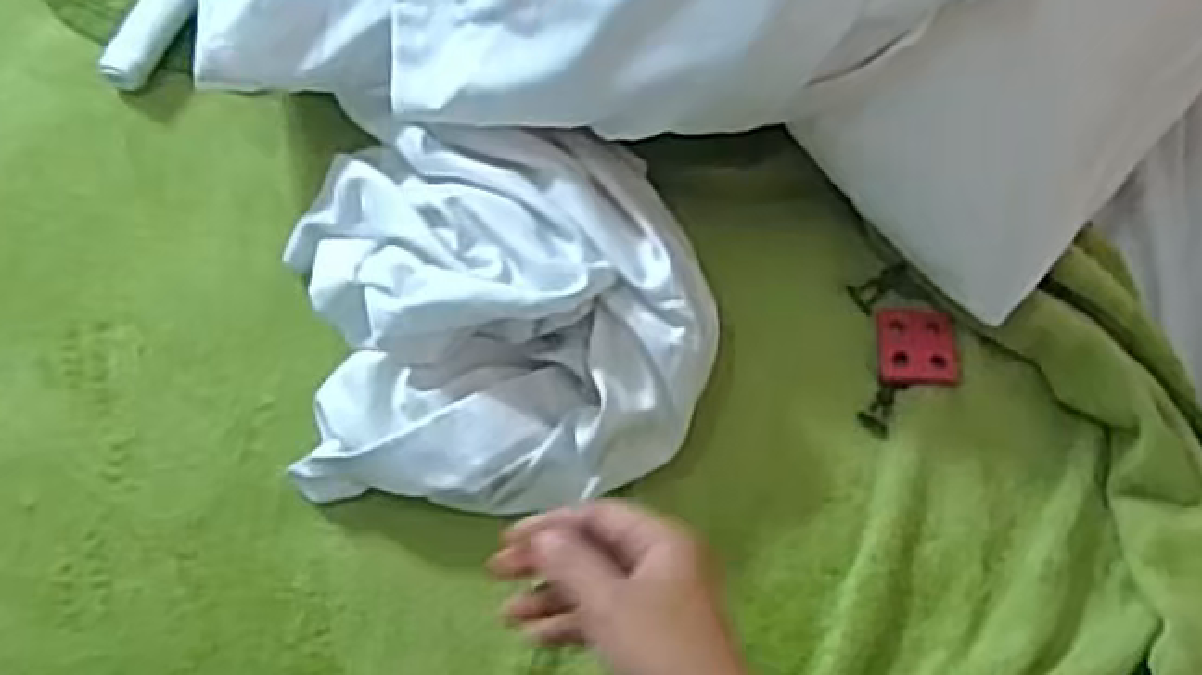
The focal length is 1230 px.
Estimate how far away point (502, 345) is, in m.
0.737
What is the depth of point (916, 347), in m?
0.821
